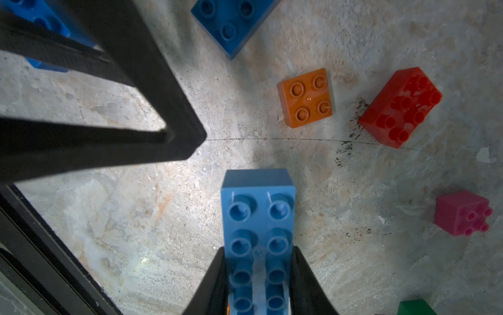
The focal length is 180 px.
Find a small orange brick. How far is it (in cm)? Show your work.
Position in the image: (304, 93)
Edge pixels: (299, 76), (313, 121)
Size in the image = sqrt((313 - 299)^2 + (121 - 76)^2) = 47 px
True size ≈ 3.1 cm
Depth = focal length * true size / size in the image = 180 * 3.1 / 47 = 11.9 cm
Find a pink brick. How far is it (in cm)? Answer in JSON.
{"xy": [463, 210], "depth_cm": 16.5}
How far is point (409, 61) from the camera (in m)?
0.142
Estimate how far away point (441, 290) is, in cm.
22.3
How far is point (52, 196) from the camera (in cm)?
14.5
